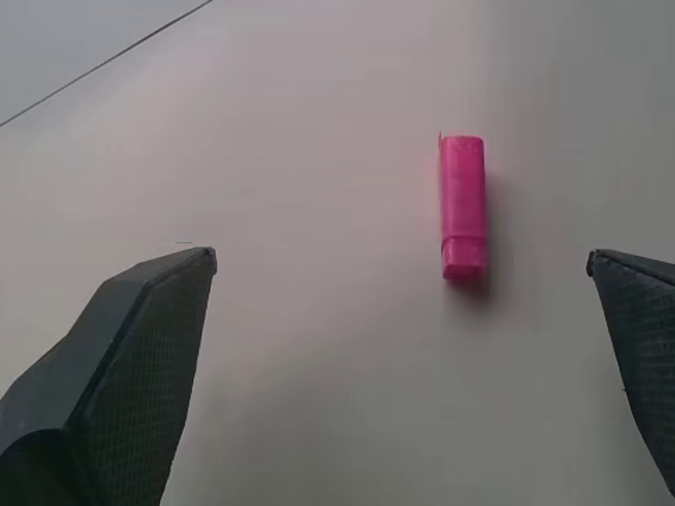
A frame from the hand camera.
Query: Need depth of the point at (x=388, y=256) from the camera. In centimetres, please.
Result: about 13.0 centimetres
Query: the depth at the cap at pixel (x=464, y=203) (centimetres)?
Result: about 11.9 centimetres
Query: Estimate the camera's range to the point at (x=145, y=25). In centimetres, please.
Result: about 18.0 centimetres
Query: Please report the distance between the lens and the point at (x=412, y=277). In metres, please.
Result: about 0.127 metres
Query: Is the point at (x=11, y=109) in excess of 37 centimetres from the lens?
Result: no
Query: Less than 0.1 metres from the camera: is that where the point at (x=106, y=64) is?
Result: no
